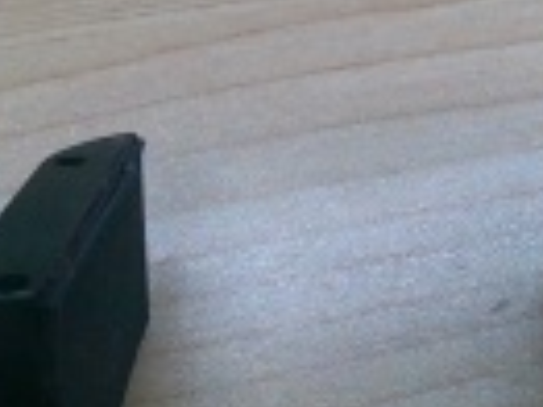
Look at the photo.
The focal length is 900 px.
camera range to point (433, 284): 4.4 inches
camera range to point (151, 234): 4.5 inches
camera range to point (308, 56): 5.0 inches
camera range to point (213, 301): 4.4 inches
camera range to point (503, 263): 4.4 inches
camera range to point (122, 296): 3.4 inches
